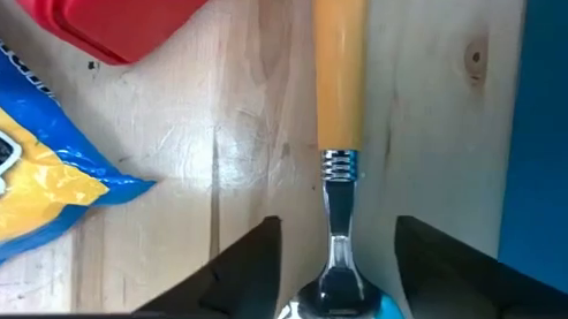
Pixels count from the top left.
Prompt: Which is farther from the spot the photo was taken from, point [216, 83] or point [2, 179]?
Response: point [216, 83]

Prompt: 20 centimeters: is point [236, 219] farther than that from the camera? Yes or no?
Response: No

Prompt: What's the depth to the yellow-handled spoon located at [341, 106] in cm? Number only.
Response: 9.5

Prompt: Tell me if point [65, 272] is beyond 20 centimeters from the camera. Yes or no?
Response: No

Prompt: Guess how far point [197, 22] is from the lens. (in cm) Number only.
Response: 10.9

